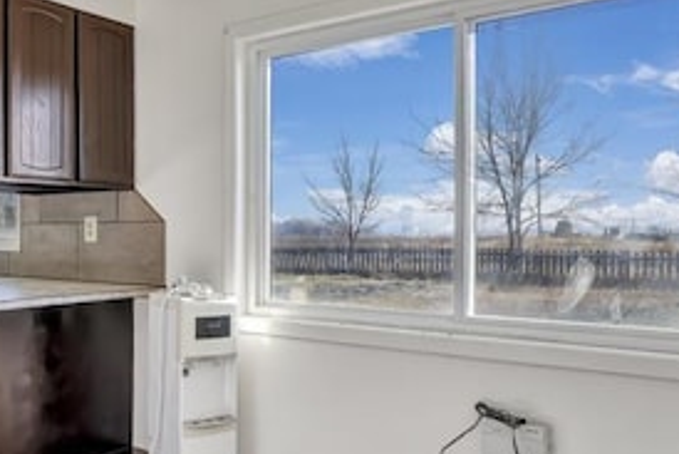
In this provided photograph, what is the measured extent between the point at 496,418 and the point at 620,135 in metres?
1.02

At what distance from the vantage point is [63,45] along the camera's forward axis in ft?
10.5

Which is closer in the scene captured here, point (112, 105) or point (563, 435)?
point (563, 435)

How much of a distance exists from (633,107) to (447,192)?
656 mm

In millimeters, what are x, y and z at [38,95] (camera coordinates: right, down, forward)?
(-1374, -604, 3076)

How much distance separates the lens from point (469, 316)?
2812 mm

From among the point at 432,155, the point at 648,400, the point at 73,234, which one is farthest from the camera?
the point at 73,234

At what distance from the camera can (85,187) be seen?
3423 millimetres

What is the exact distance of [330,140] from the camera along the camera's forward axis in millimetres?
3150

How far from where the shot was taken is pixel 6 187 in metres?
3.47

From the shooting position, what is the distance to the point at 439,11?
2.88 metres

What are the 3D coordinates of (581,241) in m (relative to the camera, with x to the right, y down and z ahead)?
(0.78, 0.05, 2.67)

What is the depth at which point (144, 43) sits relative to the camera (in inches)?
139

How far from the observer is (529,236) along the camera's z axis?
9.01 feet

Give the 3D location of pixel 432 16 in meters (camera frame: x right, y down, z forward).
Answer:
(0.32, -0.80, 2.89)

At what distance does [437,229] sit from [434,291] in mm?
240

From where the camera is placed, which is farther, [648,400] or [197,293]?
[197,293]

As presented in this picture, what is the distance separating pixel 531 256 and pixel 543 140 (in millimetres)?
411

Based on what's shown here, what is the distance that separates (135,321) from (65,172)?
84 centimetres

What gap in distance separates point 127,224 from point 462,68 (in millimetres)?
1742

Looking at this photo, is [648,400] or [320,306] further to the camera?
[320,306]

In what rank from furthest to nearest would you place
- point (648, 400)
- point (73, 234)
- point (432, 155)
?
point (73, 234) → point (432, 155) → point (648, 400)

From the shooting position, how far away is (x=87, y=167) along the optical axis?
3301 millimetres
